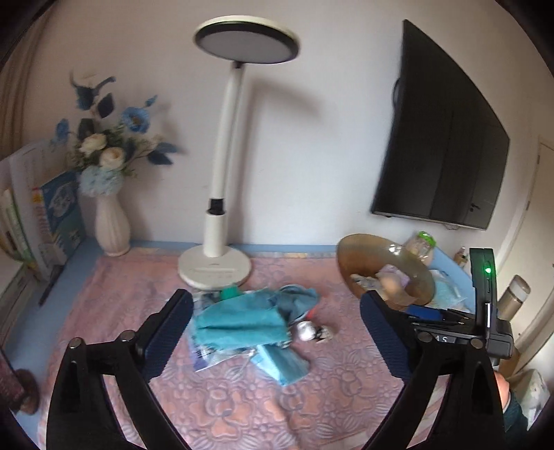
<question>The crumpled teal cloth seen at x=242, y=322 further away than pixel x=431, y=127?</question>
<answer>no</answer>
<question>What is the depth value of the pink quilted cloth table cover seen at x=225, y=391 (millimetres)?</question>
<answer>222</answer>
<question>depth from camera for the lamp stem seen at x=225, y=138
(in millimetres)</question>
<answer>363</answer>
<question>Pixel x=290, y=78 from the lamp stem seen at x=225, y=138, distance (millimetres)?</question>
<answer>209</answer>
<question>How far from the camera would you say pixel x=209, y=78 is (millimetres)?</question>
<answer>347</answer>
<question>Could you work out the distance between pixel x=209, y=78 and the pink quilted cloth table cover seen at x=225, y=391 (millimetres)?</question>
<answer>557</answer>
